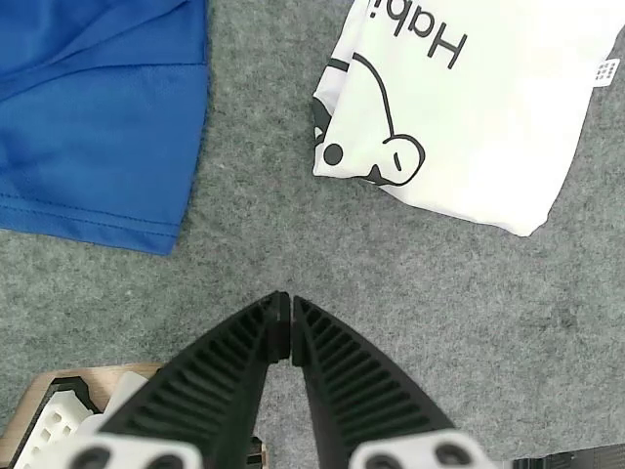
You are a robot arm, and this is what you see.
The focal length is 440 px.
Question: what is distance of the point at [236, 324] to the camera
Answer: 4.6 inches

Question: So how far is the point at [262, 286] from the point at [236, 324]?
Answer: 5.5 inches

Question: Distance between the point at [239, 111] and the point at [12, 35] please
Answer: 4.2 inches

